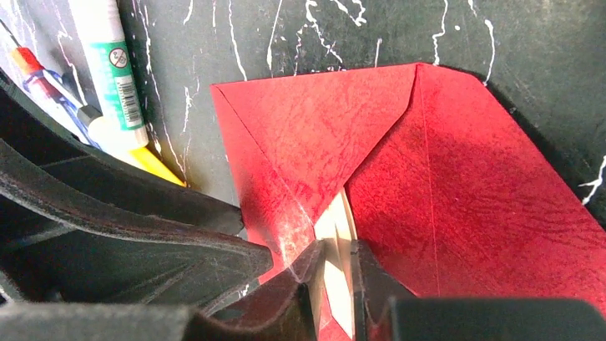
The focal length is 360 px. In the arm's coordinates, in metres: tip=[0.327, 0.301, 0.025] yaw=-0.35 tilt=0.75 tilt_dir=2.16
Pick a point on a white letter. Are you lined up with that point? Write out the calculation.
White letter: pixel (336, 241)
Spot straight below the gripper: (336, 246)
Gap right in the image ≈ 0.001 m
Gap up in the image ≈ 0.001 m
Image right, in the arm's axes = (cos(yaw), sin(yaw)) = (cos(-0.35), sin(-0.35)) = (0.939, -0.343)
Image up, in the arm's axes = (-sin(yaw), cos(yaw)) = (0.343, 0.939)
Move = gap right × image right + gap up × image up = 0.001 × (0.939, -0.343) + 0.001 × (0.343, 0.939) = (0.001, 0.001) m
Target = tip + move = (0.327, 0.301) + (0.001, 0.001) = (0.328, 0.302) m
Distance to move = √(0.001² + 0.001²) = 0.001 m
Lined up (within 0.02 m)? 0.001 < 0.02, so yes
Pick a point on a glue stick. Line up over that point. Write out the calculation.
Glue stick: pixel (108, 67)
Spot straight below the gripper: (336, 246)
Gap right in the image ≈ -0.141 m
Gap up in the image ≈ 0.062 m
Image right, in the arm's axes = (cos(yaw), sin(yaw)) = (cos(-0.35), sin(-0.35)) = (0.939, -0.343)
Image up, in the arm's axes = (-sin(yaw), cos(yaw)) = (0.343, 0.939)
Move = gap right × image right + gap up × image up = -0.141 × (0.939, -0.343) + 0.062 × (0.343, 0.939) = (-0.111, 0.107) m
Target = tip + move = (0.327, 0.301) + (-0.111, 0.107) = (0.216, 0.408) m
Distance to move = √((-0.111)² + 0.107²) = 0.154 m
Lined up already (within 0.02 m)? 0.154 ≥ 0.02, so no
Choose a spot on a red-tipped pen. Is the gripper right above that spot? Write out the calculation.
Red-tipped pen: pixel (26, 59)
Spot straight below the gripper: (336, 246)
Gap right in the image ≈ -0.269 m
Gap up in the image ≈ 0.060 m
Image right, in the arm's axes = (cos(yaw), sin(yaw)) = (cos(-0.35), sin(-0.35)) = (0.939, -0.343)
Image up, in the arm's axes = (-sin(yaw), cos(yaw)) = (0.343, 0.939)
Move = gap right × image right + gap up × image up = -0.269 × (0.939, -0.343) + 0.060 × (0.343, 0.939) = (-0.232, 0.149) m
Target = tip + move = (0.327, 0.301) + (-0.232, 0.149) = (0.095, 0.450) m
Distance to move = √((-0.232)² + 0.149²) = 0.276 m
Lined up (within 0.02 m)? 0.276 ≥ 0.02, so no
